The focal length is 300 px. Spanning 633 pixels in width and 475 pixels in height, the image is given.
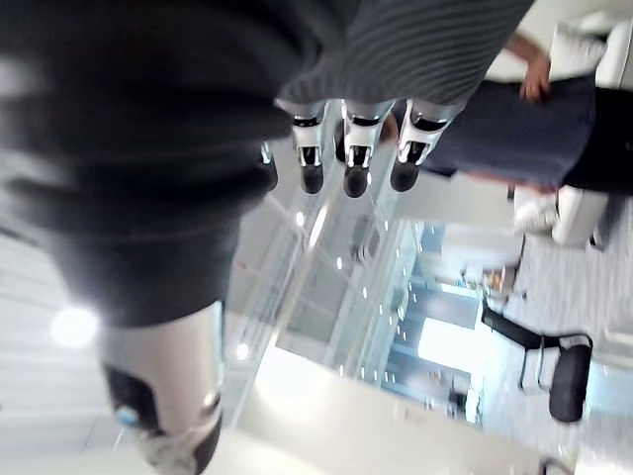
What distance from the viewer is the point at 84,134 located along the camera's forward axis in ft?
0.140

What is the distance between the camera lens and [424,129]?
126 millimetres

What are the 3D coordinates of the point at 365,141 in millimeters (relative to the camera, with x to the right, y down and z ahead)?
(28, -53, 146)

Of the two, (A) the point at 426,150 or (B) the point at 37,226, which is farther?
(A) the point at 426,150

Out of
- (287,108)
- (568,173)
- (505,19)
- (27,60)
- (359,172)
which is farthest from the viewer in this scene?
(568,173)

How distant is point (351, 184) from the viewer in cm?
19.6

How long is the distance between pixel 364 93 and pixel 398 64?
11mm

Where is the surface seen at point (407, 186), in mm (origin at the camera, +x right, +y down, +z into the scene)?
(64, -40, 193)

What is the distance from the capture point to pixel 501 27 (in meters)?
0.065

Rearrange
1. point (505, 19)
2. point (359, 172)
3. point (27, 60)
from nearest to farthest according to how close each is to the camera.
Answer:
point (27, 60)
point (505, 19)
point (359, 172)

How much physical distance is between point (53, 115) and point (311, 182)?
0.157 meters

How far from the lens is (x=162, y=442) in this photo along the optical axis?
73mm

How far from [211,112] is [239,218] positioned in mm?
21

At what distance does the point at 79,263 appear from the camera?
5.4cm

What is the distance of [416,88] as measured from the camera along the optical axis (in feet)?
0.259

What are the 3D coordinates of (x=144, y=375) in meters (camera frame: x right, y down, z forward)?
(-0.036, 0.028, 0.066)

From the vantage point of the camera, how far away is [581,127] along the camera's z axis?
79.4cm

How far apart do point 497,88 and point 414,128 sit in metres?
0.941

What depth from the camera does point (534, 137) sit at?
0.833m

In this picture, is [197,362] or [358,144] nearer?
[197,362]

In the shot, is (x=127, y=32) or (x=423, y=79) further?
(x=423, y=79)

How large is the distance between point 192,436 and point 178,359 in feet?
0.082

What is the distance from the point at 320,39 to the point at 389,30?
0.018 meters
